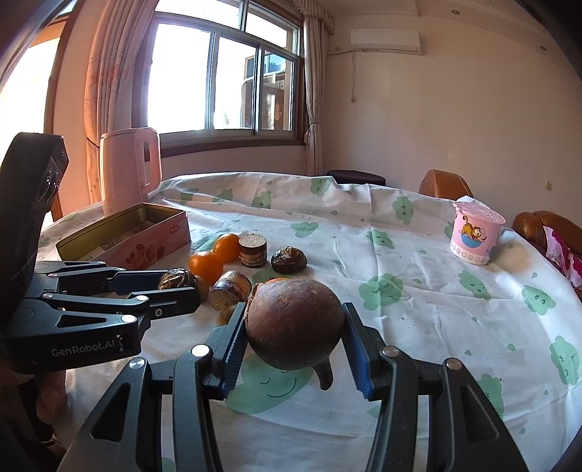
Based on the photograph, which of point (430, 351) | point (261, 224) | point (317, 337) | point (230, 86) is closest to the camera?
point (317, 337)

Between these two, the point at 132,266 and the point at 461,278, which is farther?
the point at 461,278

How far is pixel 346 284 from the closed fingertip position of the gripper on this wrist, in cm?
11.6

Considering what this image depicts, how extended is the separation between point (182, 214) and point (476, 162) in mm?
2572

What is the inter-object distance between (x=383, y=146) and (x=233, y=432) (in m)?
2.573

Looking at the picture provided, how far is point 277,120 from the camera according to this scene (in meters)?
1.957

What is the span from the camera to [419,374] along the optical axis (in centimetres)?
6.2

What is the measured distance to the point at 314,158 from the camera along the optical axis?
2269 mm

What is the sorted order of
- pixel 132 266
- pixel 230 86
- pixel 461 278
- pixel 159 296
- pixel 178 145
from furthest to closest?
pixel 230 86 → pixel 178 145 → pixel 461 278 → pixel 132 266 → pixel 159 296

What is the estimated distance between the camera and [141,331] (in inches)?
3.42

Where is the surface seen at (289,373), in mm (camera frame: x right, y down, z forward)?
(-3, 86, 140)

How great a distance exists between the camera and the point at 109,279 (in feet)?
0.404

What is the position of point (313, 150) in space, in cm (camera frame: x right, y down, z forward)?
(21.6, -108.0, 222.8)

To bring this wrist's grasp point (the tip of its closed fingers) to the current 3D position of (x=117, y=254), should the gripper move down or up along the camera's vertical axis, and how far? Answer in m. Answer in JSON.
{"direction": "up", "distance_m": 0.031}

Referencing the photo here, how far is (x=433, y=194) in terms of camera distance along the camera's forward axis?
1.113 m

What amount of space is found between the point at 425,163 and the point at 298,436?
251.4 cm

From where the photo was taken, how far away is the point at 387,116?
1.939 metres

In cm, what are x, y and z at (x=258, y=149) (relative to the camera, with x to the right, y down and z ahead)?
(-30.4, -86.2, 176.0)

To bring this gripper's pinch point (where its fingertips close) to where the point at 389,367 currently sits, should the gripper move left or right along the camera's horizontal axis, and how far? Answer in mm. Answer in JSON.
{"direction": "right", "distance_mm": 33}

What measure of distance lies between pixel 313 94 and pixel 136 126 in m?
1.759

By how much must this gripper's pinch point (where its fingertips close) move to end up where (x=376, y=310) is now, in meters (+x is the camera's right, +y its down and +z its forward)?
(0.077, 0.020, 0.066)

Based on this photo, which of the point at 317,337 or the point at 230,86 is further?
the point at 230,86

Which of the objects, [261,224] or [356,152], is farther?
[356,152]

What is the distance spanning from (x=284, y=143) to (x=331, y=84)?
106.0 cm

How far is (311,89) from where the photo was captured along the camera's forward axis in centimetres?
187.0

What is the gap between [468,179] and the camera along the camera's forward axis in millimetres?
1716

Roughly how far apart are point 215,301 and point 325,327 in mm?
125
